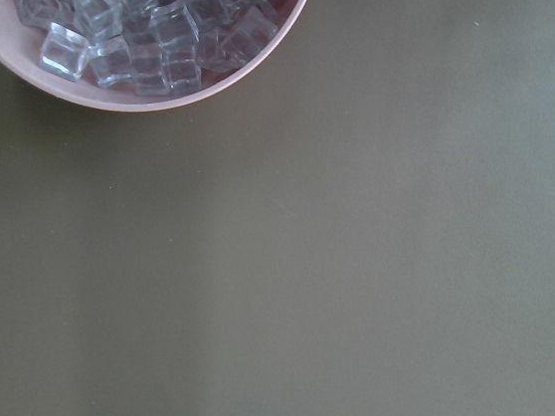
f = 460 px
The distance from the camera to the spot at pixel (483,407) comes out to 35.8 cm.
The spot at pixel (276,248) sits 34.6 cm from the camera.
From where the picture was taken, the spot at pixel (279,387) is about 35.5 cm away.
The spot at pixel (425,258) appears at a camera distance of 34.8 cm.
